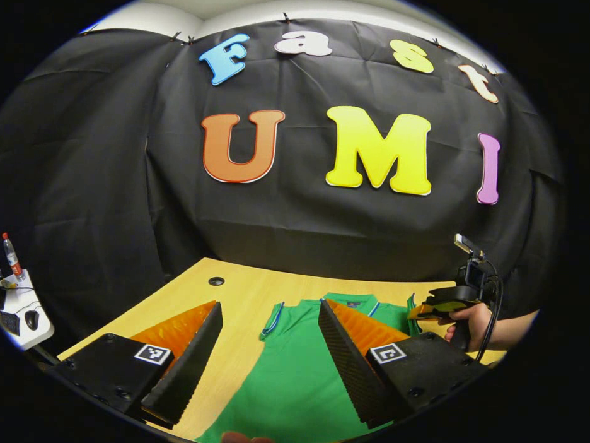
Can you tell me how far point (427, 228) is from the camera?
1.814 ft

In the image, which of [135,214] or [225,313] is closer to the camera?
[225,313]

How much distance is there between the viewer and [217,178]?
2.186 ft

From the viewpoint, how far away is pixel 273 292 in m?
0.557

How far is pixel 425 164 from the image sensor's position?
0.527 metres

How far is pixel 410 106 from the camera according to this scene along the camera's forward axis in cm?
49.9

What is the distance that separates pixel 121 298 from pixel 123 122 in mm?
773

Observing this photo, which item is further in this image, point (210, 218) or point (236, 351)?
point (210, 218)

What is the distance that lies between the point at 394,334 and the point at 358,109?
2.222 feet

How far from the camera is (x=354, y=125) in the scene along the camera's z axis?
552 millimetres

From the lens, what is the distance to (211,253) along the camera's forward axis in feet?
2.405

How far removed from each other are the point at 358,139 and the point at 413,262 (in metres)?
0.491

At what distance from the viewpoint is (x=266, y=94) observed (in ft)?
1.909

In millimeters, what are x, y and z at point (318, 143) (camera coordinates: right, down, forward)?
(77, -277, 589)

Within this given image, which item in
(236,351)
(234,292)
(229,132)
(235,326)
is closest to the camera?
(236,351)

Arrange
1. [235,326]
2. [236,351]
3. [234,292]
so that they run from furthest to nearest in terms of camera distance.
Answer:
[234,292]
[235,326]
[236,351]

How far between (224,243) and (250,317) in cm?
35.7

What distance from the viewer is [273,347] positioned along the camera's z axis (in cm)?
34.0

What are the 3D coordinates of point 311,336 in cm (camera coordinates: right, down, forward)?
(4.2, 28.5, 37.5)

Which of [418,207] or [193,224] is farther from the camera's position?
[193,224]

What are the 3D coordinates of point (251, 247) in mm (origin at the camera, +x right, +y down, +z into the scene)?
(-153, 102, 689)

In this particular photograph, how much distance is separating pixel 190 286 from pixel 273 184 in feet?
1.489

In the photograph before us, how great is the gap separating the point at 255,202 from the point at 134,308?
1.743 ft
